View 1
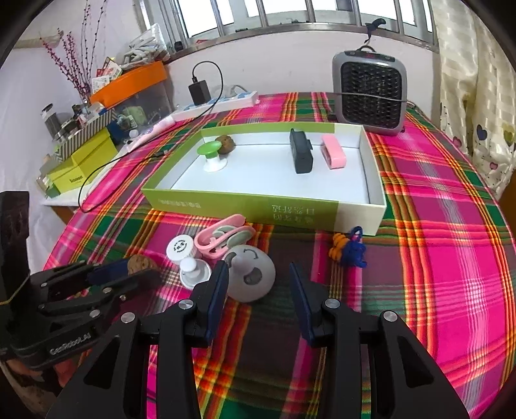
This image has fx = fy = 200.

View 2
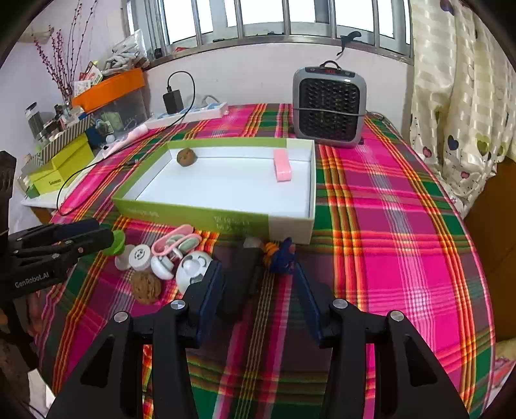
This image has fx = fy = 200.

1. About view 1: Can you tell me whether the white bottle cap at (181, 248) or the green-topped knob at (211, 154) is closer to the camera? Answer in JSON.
{"answer": "white bottle cap"}
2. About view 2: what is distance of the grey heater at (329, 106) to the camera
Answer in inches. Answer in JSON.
{"answer_in": 9.8}
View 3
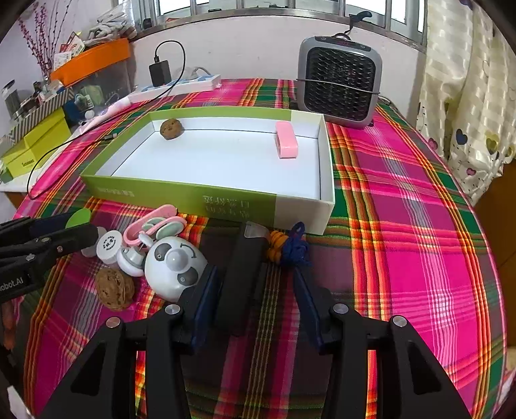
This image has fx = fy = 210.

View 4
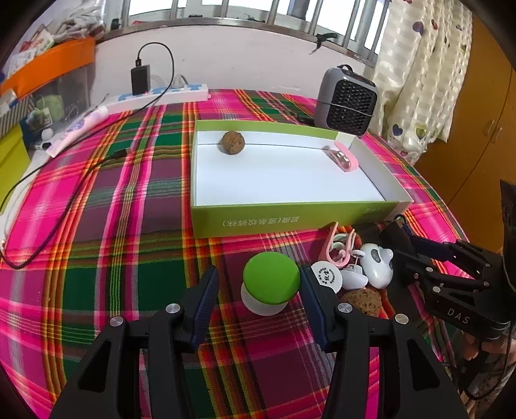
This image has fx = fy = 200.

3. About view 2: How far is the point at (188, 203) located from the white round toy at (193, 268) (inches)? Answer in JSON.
{"answer_in": 4.3}
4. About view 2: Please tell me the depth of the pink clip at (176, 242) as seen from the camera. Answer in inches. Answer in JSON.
{"answer_in": 6.8}
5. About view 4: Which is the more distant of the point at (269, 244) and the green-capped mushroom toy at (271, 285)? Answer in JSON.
{"answer": "point at (269, 244)"}
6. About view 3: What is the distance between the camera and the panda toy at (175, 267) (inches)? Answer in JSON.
{"answer_in": 4.4}
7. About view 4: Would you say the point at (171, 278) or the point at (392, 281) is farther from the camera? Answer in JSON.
{"answer": "point at (392, 281)"}
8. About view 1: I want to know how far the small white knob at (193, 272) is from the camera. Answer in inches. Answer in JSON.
{"answer_in": 5.2}
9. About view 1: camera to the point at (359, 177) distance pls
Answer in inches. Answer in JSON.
{"answer_in": 7.6}
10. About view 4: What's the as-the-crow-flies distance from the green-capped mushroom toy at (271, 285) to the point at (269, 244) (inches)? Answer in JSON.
{"answer_in": 2.1}
